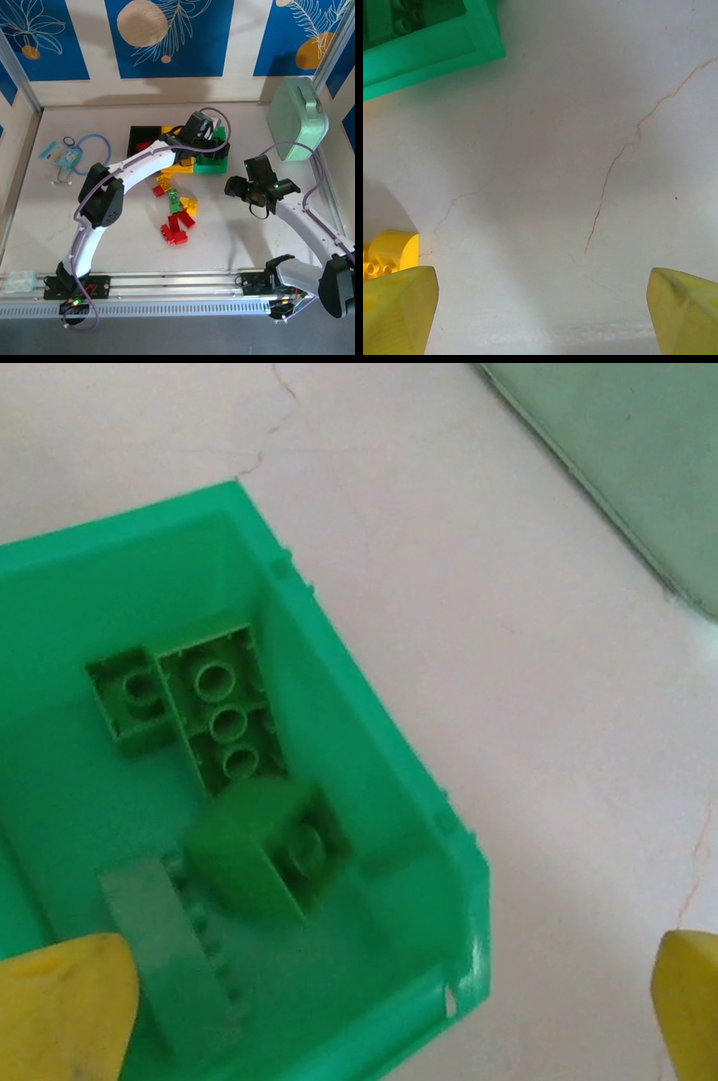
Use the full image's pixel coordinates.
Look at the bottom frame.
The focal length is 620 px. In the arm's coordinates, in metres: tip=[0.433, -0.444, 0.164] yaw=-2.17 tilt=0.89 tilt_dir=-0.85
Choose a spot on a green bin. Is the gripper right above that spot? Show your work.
Green bin: pixel (352, 699)
Going straight down, the gripper lands at: (283, 986)
Gap right in the image ≈ 0.006 m
Gap up in the image ≈ 0.073 m
Image right, in the arm's axes = (cos(yaw), sin(yaw)) = (cos(-2.17), sin(-2.17)) = (-0.564, -0.826)
Image up, in the arm's axes = (-sin(yaw), cos(yaw)) = (0.826, -0.564)
Move = gap right × image right + gap up × image up = 0.006 × (-0.564, -0.826) + 0.073 × (0.826, -0.564) = (0.057, -0.046) m
Target = tip + move = (0.433, -0.444) + (0.057, -0.046) = (0.490, -0.490) m
Length of the move = √(0.057² + (-0.046)²) = 0.073 m
Lined up (within 0.02 m)? 0.073 ≥ 0.02, so no
